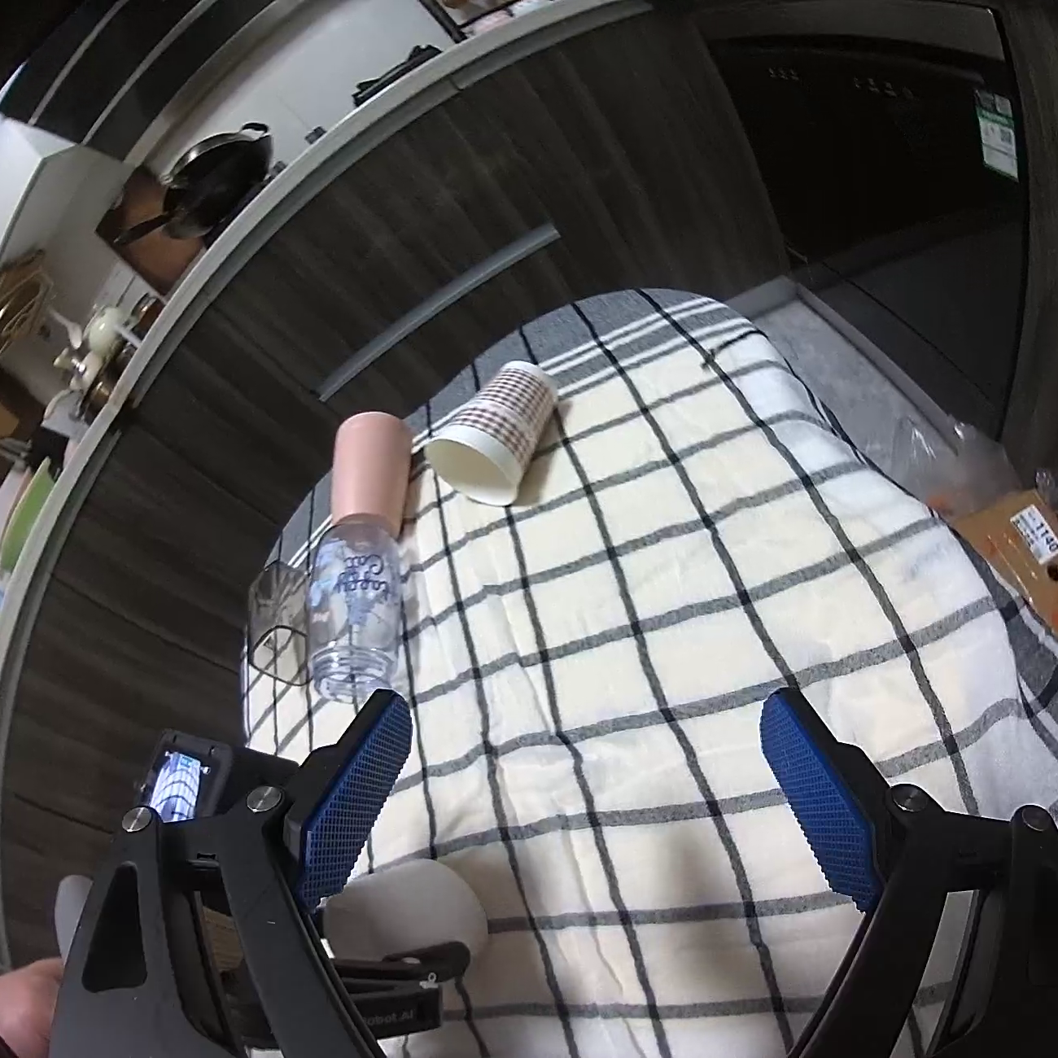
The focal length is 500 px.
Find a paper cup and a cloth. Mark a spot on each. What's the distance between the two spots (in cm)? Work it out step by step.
Paper cup: pixel (480, 453), depth ≈ 30.6 cm
Cloth: pixel (697, 548), depth ≈ 26.3 cm
Offset across the image ≈ 14.0 cm
Depth offset = 30.6 - 26.3 = 4.3 cm
Total distance = √(offset across the image² + depth offset²) = √(14.0² + 4.3²) = 14.6 cm
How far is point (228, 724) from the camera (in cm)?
76.4
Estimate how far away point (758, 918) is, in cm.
16.1
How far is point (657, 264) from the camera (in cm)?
83.8
